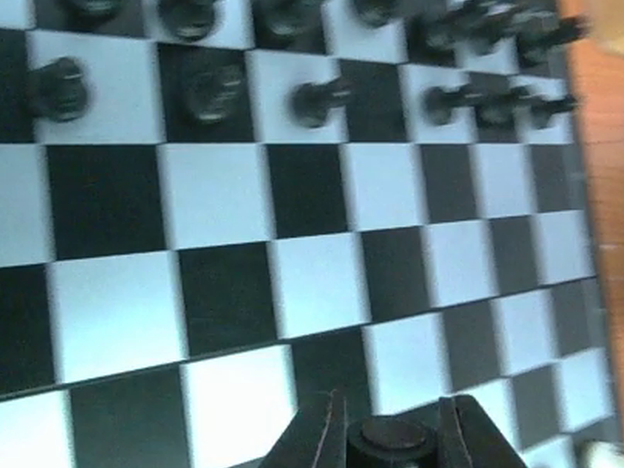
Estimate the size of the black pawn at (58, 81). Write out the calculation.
Real size ≈ 1.6 cm
Opposite edges: (58, 59), (58, 121)
Size in the image = 121 − 59 = 62 px
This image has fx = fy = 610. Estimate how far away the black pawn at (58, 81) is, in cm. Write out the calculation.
Distance from the camera = focal length × real size / size in the image = 610 × 1.6 / 62 = 15.7 cm
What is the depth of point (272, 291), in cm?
19.1
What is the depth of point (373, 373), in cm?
20.8
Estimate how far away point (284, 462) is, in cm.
7.1
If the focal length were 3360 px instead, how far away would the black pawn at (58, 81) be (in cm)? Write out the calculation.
Distance from the camera = focal length × real size / size in the image = 3360 × 1.6 / 62 = 86.7 cm
